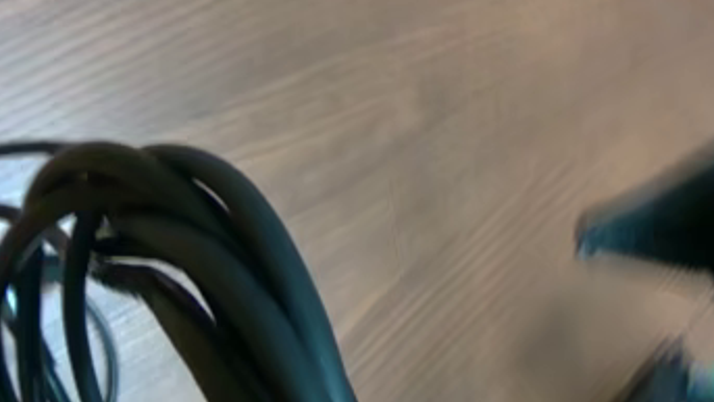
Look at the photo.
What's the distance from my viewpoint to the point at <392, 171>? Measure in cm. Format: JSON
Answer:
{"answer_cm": 52.0}
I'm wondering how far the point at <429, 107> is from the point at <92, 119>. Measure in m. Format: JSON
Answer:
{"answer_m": 0.258}
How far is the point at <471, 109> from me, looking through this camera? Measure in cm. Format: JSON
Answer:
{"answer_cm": 57.8}
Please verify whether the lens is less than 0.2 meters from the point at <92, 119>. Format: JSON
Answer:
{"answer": false}
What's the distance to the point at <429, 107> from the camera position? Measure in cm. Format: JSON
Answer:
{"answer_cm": 55.5}
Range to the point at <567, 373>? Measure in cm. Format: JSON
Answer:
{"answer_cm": 56.1}
